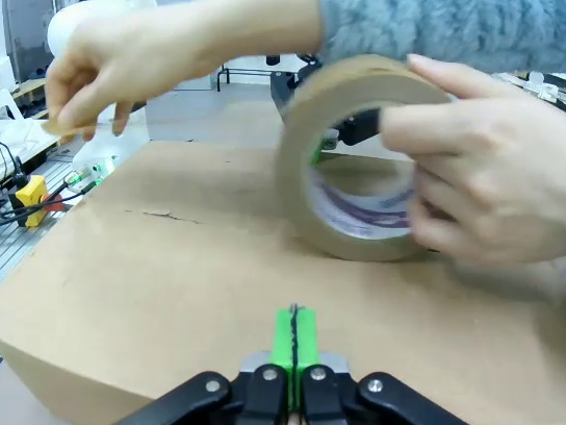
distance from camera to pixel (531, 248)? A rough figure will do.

149 mm.

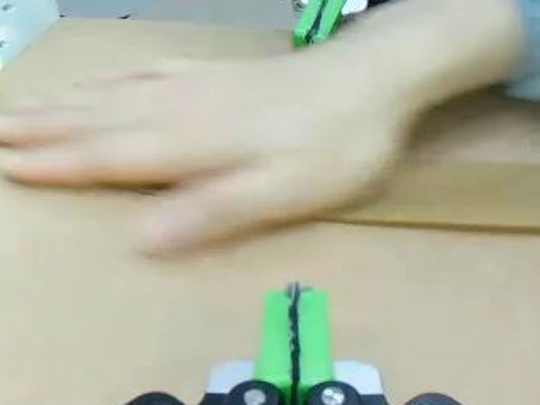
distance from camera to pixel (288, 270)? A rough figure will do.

190 mm.

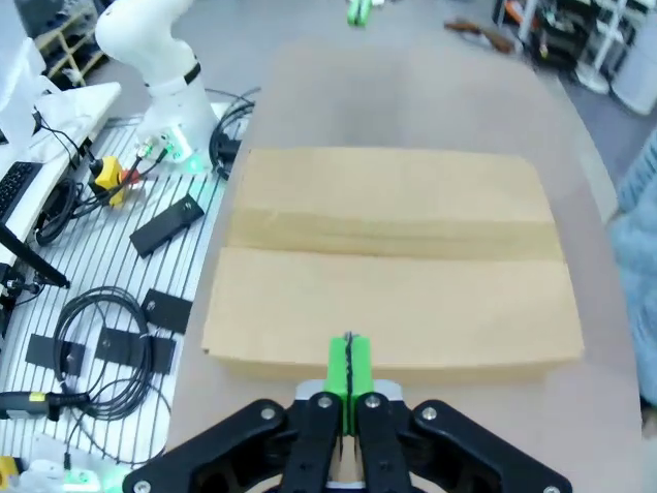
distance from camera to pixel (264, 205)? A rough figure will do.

376 mm.

